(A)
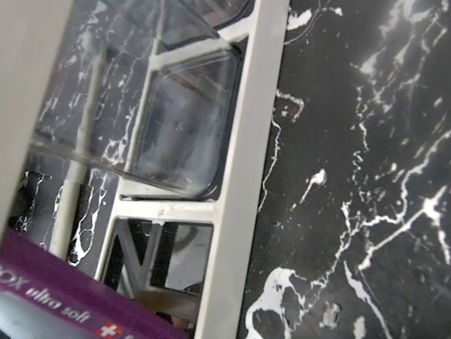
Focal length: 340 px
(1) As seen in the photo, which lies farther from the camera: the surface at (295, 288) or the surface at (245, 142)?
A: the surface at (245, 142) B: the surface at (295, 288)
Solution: A
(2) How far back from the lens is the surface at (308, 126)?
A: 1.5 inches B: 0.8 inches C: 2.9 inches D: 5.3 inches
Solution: D
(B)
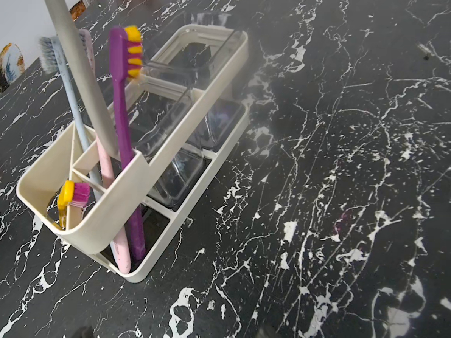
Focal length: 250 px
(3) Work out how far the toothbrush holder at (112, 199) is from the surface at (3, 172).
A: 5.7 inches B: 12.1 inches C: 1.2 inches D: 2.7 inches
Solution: B
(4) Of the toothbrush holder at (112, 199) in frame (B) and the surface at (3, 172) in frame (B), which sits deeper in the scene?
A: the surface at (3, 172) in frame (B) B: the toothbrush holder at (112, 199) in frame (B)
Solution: A
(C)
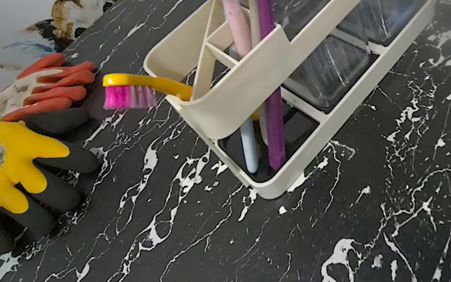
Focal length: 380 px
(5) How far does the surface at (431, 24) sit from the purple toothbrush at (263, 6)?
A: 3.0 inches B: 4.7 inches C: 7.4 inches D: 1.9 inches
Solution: C
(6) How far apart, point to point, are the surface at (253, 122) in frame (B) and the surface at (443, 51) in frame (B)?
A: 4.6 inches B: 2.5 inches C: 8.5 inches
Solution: C
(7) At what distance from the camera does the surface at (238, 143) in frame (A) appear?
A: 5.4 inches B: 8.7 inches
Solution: A
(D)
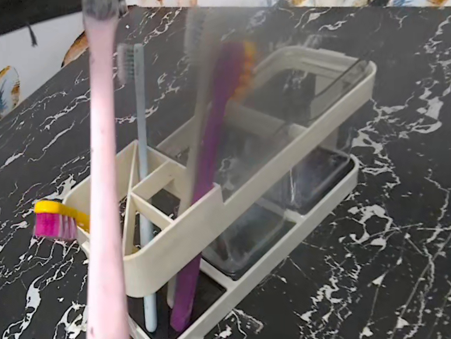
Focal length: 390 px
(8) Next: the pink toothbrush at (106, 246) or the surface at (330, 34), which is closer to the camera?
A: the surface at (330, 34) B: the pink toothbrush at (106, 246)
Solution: B
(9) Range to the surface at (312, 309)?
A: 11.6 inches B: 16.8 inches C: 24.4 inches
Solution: A
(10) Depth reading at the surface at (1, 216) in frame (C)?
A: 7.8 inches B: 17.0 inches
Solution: B
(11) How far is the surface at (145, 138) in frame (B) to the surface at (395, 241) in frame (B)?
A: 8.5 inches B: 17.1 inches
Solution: A
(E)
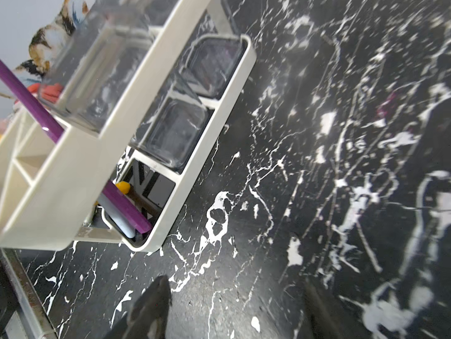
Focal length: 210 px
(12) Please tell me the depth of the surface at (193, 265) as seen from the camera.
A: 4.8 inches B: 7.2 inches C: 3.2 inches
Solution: B
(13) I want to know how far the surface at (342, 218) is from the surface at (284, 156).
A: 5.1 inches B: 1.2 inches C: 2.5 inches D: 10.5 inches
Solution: C
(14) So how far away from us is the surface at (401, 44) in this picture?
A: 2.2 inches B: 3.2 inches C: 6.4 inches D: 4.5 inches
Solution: C
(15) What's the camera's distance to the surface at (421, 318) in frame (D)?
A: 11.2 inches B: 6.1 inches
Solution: A
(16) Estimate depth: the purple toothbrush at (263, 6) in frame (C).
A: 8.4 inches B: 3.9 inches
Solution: A
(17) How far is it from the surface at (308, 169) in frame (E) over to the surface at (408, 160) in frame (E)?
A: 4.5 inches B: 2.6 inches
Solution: B
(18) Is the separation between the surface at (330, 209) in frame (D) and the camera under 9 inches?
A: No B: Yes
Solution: A
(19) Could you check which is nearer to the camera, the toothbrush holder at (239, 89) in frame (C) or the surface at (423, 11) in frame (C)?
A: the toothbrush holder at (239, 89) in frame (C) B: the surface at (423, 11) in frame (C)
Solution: A
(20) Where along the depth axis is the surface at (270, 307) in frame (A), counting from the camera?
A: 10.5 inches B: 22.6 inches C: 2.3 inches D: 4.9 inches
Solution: D
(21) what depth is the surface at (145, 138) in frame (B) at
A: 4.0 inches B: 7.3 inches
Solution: B
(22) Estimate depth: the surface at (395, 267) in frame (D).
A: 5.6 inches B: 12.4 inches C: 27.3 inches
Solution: B
